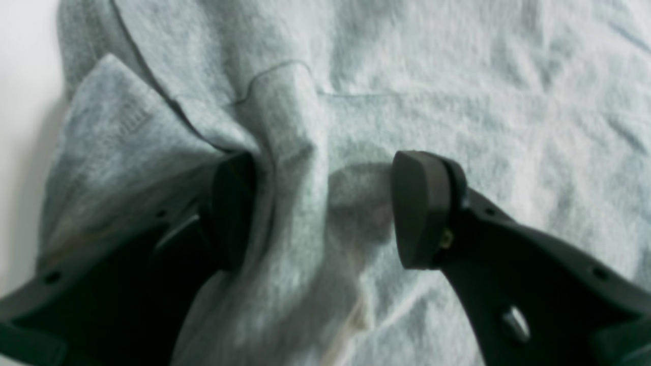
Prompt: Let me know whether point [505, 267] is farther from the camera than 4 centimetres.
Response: yes

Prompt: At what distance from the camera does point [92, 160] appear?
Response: approximately 0.090 metres

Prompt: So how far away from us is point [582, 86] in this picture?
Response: approximately 0.157 metres

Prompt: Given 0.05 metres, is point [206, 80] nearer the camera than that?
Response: no

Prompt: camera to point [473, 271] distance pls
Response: approximately 0.076 metres

